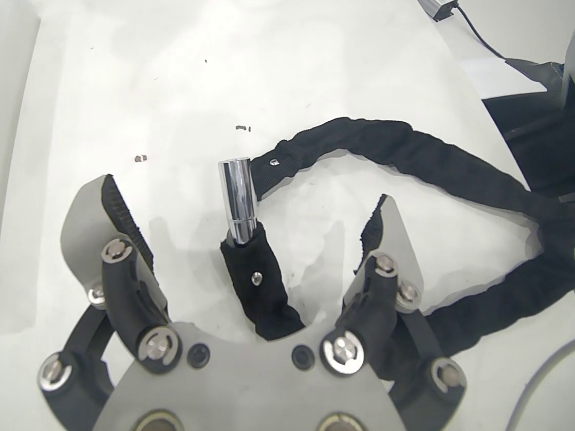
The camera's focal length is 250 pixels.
Operator: Before I go further, how long is the chrome cylinder at column 240, row 201?
Robot: In real life, the chrome cylinder at column 240, row 201 is about 4.3 centimetres long.
Operator: Can you tell how far the chrome cylinder at column 240, row 201 is from the camera?
Robot: From where the picture was taken, the chrome cylinder at column 240, row 201 is about 12.0 centimetres away.
Operator: To pick up the chrome cylinder at column 240, row 201, how wide is it across?
Robot: The chrome cylinder at column 240, row 201 is roughly 1.6 centimetres across.
